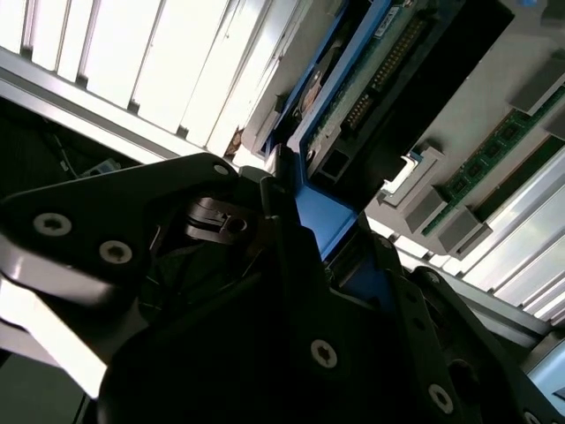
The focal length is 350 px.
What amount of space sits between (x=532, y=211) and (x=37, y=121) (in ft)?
4.45

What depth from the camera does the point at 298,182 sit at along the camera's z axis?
0.13m

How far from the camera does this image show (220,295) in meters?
0.08

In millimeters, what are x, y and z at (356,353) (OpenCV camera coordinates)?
(16, 31, 76)

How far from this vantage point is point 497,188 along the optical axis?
0.895 ft

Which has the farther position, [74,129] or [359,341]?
[74,129]

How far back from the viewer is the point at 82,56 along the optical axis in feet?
0.81

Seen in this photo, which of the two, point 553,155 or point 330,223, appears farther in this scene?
point 553,155

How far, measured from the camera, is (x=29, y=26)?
0.784 feet

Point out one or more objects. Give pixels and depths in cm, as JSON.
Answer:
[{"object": "blue side rails", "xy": [322, 221], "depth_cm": 12.9}]

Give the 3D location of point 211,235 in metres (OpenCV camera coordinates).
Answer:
(-0.022, 0.008, 0.111)

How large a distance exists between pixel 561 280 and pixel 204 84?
0.36 metres

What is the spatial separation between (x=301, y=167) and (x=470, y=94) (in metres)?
0.17

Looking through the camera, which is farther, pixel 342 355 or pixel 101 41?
pixel 101 41

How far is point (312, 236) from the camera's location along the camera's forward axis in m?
0.10

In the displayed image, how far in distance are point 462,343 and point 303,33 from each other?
0.21 m

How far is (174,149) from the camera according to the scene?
11.03 inches

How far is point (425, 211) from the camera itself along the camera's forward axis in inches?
10.73
